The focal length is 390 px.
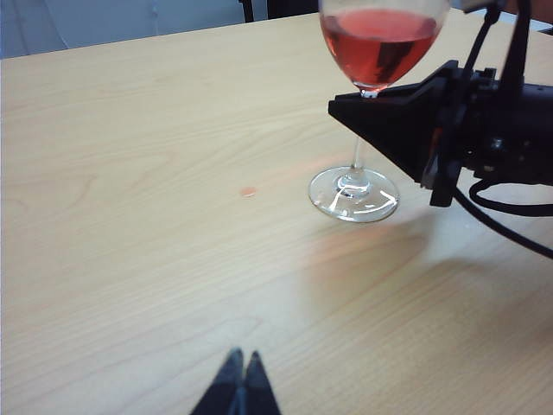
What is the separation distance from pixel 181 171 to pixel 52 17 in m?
1.516

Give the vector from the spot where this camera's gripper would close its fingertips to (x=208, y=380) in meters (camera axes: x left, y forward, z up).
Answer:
(0.030, 0.110, -0.052)

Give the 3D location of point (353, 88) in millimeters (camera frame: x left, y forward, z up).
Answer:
(-88, 494, 151)

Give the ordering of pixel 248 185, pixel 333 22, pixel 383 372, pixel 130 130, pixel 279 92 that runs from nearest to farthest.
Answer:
pixel 383 372, pixel 333 22, pixel 248 185, pixel 130 130, pixel 279 92

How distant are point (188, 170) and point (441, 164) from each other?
0.215 metres

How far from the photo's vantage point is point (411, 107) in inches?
9.40

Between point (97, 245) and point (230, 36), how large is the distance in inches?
18.97

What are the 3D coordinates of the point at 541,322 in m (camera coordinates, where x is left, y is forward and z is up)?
(-0.153, 0.234, -0.068)

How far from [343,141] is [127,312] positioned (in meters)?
0.256

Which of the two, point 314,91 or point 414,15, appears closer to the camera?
point 414,15

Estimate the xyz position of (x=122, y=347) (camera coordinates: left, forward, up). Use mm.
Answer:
(90, 219, -77)

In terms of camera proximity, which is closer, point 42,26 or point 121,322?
point 121,322

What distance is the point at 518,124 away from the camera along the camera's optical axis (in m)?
0.216

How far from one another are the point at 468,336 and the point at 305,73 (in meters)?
0.405

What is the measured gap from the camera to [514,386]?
0.203 meters

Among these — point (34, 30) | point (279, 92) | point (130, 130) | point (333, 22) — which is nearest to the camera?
point (333, 22)

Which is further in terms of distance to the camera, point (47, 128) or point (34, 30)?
point (34, 30)

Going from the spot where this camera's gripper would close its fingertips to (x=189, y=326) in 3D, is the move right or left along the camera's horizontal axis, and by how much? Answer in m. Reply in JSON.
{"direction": "left", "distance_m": 0.046}

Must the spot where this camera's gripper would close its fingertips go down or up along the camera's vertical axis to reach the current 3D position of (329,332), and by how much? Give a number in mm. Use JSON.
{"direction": "down", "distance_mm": 34}

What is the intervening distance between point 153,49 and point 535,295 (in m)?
0.576

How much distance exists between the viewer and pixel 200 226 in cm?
29.5

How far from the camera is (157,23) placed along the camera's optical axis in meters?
1.649

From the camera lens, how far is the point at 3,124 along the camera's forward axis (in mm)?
413

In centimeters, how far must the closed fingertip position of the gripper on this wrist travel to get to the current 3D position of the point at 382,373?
13.8

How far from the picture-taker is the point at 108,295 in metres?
0.247

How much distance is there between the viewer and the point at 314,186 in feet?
1.101

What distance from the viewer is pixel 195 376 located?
207 millimetres
